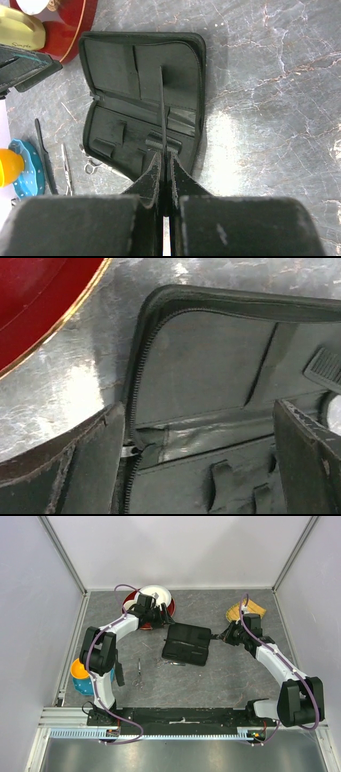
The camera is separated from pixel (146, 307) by 17.5 cm.
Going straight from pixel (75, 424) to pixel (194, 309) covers 9.3 cm.
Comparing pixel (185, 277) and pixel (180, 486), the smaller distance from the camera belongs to pixel (185, 277).
